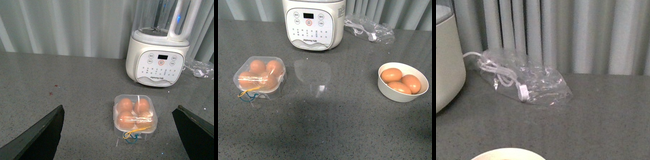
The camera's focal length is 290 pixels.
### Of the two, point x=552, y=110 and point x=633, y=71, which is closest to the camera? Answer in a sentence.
Point x=552, y=110 is in front.

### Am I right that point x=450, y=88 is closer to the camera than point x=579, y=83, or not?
Yes.

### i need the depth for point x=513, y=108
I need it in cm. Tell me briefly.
About 57.3 cm from the camera.

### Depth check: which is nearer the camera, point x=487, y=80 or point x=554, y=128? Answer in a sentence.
Point x=554, y=128 is nearer the lens.

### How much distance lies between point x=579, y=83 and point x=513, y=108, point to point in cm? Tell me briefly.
Best guess: 18.8 cm.

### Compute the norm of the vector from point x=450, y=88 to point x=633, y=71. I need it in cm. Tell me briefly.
Best guess: 45.9 cm.

